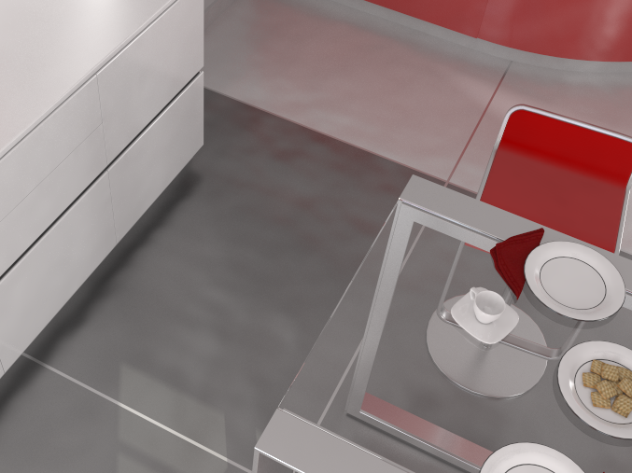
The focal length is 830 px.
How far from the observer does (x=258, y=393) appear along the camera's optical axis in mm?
2684

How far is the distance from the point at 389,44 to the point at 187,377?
205cm

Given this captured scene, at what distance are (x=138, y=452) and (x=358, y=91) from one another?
194 centimetres

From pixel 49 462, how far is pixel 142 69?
123 cm

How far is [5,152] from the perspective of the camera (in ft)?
6.81

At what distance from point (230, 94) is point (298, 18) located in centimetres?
69

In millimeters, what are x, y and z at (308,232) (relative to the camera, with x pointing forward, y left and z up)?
(3156, 29, 15)

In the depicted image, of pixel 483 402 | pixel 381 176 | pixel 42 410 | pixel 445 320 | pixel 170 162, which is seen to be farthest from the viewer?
pixel 381 176

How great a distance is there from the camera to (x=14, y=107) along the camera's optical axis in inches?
85.3

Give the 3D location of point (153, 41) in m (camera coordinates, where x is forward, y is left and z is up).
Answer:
(2.56, 0.51, 0.61)

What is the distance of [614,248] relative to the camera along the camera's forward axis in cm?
225

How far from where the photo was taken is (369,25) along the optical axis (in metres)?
4.08

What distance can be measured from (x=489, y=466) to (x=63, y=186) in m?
1.50

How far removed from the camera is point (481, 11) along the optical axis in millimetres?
3836

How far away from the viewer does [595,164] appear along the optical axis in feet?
7.93

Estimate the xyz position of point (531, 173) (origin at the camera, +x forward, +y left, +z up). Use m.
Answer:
(2.40, -0.62, 0.18)

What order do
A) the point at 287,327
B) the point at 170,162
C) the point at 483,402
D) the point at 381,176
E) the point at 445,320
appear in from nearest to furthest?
the point at 483,402 < the point at 445,320 < the point at 287,327 < the point at 170,162 < the point at 381,176

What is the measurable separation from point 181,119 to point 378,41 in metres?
1.39

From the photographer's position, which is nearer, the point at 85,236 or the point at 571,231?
the point at 571,231

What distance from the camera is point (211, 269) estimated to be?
2.99m

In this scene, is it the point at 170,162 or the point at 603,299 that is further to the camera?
the point at 170,162

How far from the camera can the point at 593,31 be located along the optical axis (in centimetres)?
378

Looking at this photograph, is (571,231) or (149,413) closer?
(571,231)
